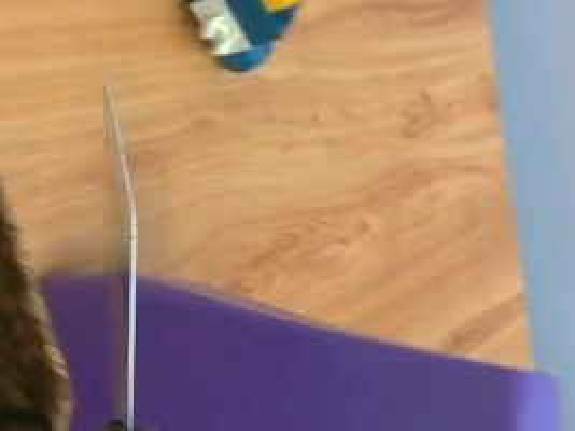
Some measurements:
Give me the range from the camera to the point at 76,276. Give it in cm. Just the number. 38.8
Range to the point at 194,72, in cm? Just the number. 49.3
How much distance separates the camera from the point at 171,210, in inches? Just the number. 18.3
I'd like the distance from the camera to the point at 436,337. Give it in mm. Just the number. 704
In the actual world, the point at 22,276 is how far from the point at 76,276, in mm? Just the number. 110
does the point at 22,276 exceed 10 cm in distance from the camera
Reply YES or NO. YES
